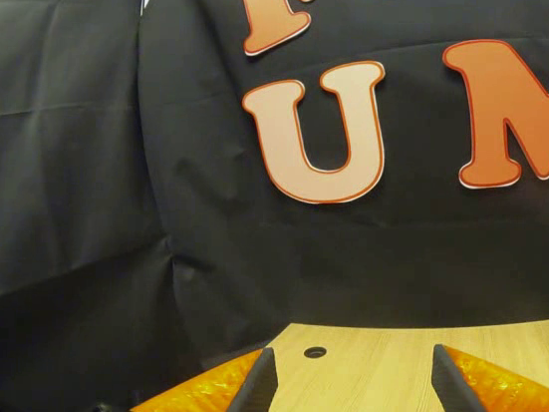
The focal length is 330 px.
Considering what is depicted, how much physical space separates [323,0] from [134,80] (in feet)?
1.749

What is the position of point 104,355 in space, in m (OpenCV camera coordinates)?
(-0.402, 0.356, 0.563)

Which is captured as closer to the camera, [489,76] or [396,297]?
[489,76]

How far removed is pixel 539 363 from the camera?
374mm

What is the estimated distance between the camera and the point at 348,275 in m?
0.689

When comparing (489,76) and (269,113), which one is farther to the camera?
(269,113)

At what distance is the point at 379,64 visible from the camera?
22.11 inches

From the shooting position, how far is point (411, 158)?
567 mm

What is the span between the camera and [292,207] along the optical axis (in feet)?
2.400

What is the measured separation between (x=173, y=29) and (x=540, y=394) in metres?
1.056

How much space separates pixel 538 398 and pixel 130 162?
827 mm

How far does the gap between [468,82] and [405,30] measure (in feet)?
0.596

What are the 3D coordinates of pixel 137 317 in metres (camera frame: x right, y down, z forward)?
(-0.332, 0.282, 0.657)

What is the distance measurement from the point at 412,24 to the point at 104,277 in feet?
2.881

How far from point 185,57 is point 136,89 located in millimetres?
165

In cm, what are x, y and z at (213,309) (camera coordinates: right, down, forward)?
(-16.4, 29.1, 76.4)

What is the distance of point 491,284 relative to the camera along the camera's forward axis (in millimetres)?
525

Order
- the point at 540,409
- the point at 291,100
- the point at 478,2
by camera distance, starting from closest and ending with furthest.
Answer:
the point at 540,409
the point at 478,2
the point at 291,100

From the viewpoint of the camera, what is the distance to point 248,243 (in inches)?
30.84

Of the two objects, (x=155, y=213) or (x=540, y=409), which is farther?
(x=155, y=213)

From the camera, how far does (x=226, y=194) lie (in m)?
0.781

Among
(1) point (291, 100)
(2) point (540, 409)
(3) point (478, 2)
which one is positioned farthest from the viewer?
(1) point (291, 100)

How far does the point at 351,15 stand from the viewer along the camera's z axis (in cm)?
57.1
